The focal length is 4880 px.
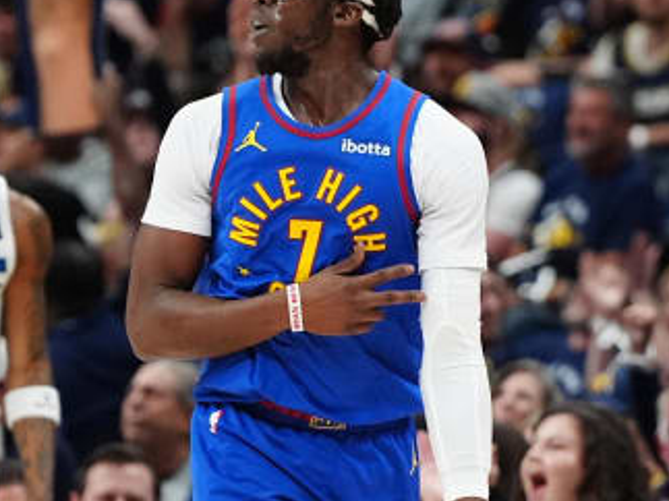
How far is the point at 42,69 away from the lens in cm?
2603

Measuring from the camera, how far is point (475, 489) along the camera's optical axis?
10.3 meters

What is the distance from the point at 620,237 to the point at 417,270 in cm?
1294

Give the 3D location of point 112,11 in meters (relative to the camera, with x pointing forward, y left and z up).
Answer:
(30.35, 1.38, 1.49)

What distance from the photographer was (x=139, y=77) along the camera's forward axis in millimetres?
28863

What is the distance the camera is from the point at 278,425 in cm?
1062

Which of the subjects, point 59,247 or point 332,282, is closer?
point 332,282

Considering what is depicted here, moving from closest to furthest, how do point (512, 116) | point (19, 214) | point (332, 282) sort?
point (332, 282) → point (19, 214) → point (512, 116)

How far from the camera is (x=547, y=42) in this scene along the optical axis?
29118 mm

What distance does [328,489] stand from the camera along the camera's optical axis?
1059 cm

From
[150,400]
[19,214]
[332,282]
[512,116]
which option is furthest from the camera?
[512,116]

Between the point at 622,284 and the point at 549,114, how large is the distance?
5.41 metres

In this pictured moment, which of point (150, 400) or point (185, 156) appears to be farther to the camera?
point (150, 400)

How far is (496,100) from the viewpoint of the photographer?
25.1m

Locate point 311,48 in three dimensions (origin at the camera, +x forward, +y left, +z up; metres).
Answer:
(10.66, 0.05, 0.44)

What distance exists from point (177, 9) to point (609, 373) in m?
9.40

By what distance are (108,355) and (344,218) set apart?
10595mm

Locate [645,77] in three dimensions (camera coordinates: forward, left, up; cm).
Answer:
(2634, -168, 93)

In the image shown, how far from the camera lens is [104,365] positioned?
69.1 feet

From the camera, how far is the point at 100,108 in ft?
83.2

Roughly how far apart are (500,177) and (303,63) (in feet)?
46.8

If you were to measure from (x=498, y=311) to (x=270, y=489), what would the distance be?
35.7 ft

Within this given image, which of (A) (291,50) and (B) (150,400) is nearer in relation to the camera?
(A) (291,50)
